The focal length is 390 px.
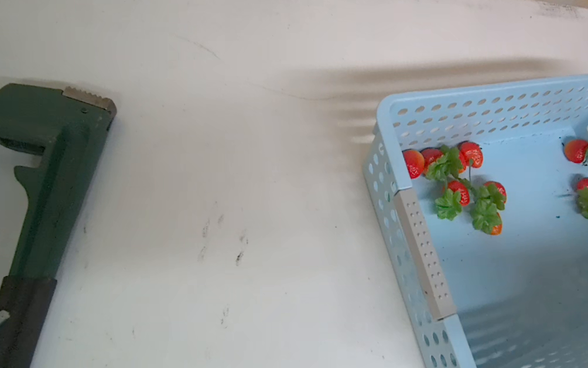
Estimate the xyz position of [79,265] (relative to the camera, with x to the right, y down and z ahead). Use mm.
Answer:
(-131, 51, 289)

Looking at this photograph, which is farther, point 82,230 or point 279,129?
point 279,129

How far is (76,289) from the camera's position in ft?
0.929

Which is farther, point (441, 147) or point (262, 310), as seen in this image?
point (441, 147)

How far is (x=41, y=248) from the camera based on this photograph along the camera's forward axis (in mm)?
277

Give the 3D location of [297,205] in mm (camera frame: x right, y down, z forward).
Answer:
(5, 17, 321)

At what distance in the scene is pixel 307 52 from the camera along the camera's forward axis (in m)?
0.382

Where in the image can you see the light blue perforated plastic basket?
(532, 354)

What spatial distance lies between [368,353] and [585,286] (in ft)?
0.750

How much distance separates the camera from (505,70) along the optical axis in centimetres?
41.7

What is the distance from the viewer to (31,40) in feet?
1.143

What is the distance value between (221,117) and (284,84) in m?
0.063

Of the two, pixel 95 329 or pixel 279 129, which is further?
pixel 279 129

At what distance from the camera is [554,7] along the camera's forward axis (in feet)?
1.567

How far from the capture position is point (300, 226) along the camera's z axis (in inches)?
12.40

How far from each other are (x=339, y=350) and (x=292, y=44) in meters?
0.257

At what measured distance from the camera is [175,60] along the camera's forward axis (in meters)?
0.359

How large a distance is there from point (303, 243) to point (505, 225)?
18.9cm
